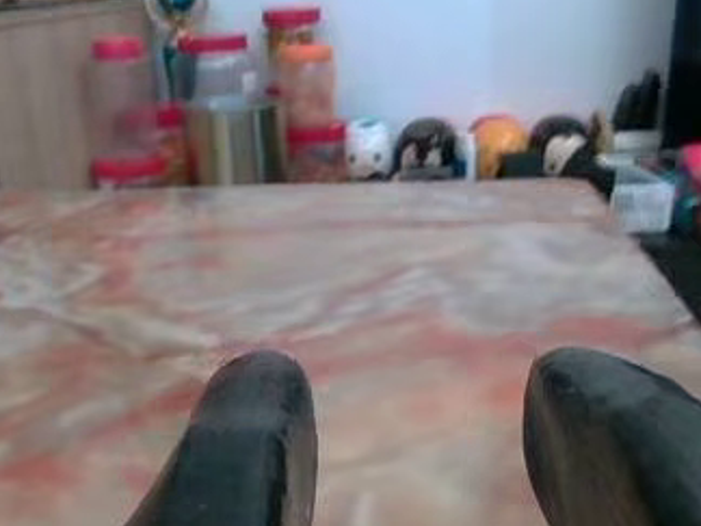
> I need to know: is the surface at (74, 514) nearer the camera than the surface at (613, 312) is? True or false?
true
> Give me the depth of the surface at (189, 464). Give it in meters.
Depth: 0.072 meters.
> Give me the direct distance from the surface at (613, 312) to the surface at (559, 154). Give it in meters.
That's roughly 0.920 meters.
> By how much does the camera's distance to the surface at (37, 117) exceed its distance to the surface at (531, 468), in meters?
0.991 meters, approximately.
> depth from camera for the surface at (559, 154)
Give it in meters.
The depth is 1.405 meters.
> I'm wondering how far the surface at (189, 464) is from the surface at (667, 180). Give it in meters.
About 1.192 meters.
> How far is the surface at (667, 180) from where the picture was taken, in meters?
The surface at (667, 180) sits about 1.177 meters away.
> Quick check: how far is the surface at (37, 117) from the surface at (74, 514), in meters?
That's roughly 0.858 meters.
